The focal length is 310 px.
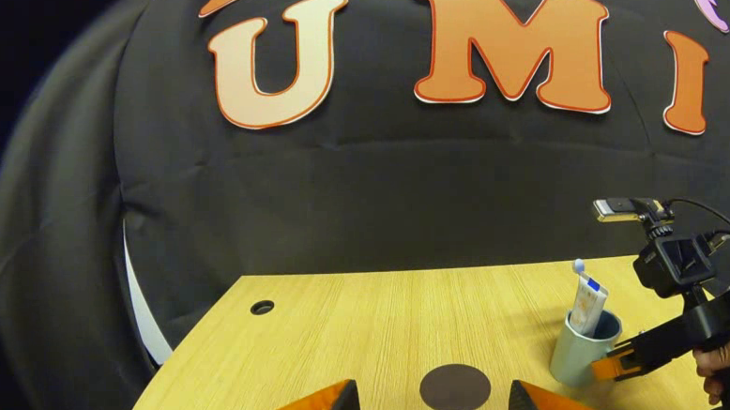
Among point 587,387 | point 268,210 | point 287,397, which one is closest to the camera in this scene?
point 587,387

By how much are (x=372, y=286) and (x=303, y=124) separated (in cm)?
42.1

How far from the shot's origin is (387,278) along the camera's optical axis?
680mm

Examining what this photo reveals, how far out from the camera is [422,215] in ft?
2.04

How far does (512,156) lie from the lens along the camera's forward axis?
1.741 ft

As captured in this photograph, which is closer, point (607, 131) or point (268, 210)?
point (607, 131)

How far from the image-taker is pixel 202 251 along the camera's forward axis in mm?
741

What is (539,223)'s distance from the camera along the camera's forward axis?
581 millimetres

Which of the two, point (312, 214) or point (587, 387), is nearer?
point (587, 387)

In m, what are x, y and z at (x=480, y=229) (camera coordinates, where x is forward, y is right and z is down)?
(0.613, 0.250, 0.056)

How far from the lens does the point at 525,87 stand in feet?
1.51

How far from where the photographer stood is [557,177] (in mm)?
528

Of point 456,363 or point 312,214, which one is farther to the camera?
point 312,214

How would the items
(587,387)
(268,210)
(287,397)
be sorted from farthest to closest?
(268,210) > (287,397) > (587,387)

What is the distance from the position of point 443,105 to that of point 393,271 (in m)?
0.44

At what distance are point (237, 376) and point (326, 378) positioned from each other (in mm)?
169

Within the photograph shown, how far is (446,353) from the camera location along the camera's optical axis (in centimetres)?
40.8

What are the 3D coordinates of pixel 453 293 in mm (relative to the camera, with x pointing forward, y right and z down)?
(581, 183, 209)

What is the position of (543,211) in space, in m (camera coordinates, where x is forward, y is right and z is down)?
(0.566, 0.381, 0.004)

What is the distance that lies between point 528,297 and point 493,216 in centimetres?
21.2

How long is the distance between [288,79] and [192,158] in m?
0.31

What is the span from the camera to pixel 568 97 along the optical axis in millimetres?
442

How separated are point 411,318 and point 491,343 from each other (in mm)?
162
